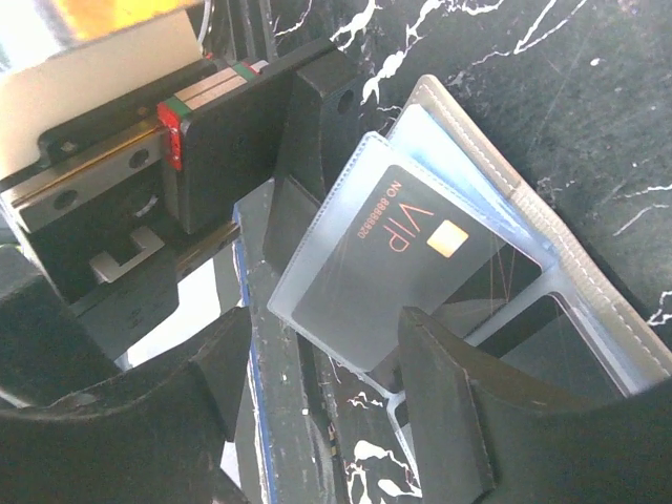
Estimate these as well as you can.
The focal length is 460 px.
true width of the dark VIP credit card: 3.8cm
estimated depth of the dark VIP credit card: 14.0cm
